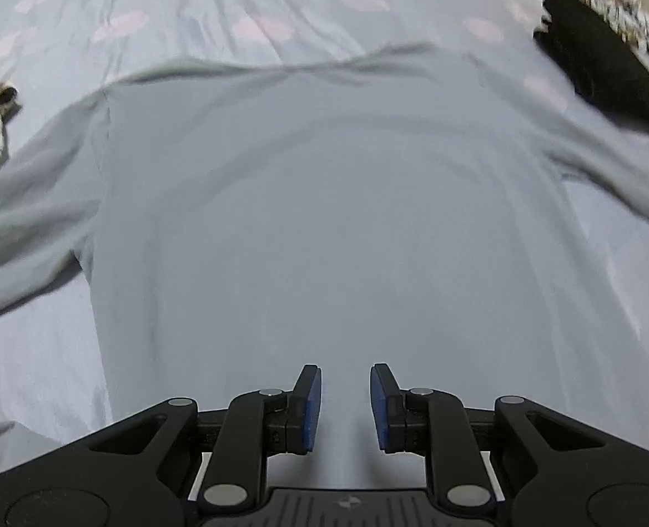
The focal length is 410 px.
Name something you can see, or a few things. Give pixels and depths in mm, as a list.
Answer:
- long-sleeved grey shirt (335, 216): 295 mm
- folded black garment (607, 67): 410 mm

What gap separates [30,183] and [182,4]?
12.70 inches

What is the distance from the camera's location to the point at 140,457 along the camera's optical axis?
0.066 meters

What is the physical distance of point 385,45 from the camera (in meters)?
0.433

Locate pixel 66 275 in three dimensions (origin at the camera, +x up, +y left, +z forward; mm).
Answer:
(-7, 176, 243)

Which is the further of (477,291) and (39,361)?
(477,291)

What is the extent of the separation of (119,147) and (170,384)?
0.197 metres

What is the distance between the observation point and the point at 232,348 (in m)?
0.238

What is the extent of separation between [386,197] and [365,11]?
327 millimetres

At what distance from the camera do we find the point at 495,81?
1.432ft

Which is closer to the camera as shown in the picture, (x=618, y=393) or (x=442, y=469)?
(x=442, y=469)

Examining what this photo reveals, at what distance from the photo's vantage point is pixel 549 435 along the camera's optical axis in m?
0.076

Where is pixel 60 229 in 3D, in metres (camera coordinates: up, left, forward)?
(0.025, 0.187, 0.250)

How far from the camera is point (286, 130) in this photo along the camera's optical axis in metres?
0.332

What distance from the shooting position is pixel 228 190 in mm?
293

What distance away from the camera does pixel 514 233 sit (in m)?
0.316

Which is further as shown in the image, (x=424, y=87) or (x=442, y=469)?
(x=424, y=87)

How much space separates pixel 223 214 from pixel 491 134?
271 millimetres
